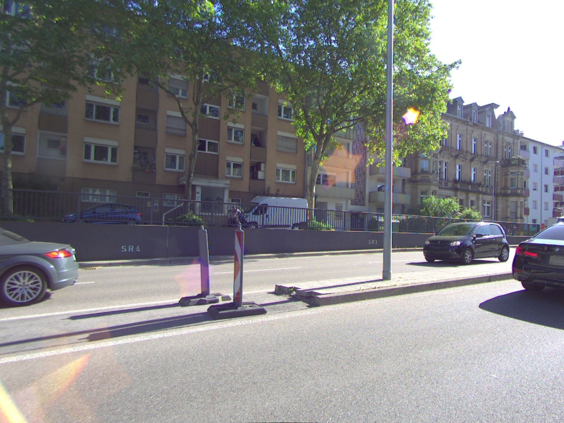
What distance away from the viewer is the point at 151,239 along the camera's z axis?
12.9 meters

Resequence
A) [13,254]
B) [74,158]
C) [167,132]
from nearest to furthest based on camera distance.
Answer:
[13,254] < [74,158] < [167,132]

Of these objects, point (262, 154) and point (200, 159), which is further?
point (262, 154)

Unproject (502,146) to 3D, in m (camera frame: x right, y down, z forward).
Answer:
(31.68, -8.92, 49.75)

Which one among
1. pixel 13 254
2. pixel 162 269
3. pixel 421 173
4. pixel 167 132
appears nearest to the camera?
pixel 13 254

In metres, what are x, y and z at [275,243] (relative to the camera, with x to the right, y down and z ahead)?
(-0.28, 1.37, 15.62)

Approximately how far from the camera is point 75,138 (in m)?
23.4

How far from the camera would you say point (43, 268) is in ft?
19.5

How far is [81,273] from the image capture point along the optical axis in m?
6.28

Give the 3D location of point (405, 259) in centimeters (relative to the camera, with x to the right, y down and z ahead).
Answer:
(458, 173, 1286)

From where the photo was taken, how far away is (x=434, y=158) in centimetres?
3916

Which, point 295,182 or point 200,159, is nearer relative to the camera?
point 200,159

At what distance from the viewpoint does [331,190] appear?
32376 millimetres

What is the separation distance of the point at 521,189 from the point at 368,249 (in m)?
47.0

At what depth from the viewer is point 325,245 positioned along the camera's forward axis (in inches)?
670

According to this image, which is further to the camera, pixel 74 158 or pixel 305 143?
pixel 305 143

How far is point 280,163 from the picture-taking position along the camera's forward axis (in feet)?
103

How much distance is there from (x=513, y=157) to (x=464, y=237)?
148ft

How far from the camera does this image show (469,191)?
45.8 m

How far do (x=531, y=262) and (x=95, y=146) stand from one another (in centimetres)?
2962

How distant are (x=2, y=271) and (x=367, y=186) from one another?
3371 cm

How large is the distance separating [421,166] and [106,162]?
34.5 metres

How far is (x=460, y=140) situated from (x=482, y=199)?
9.15 metres
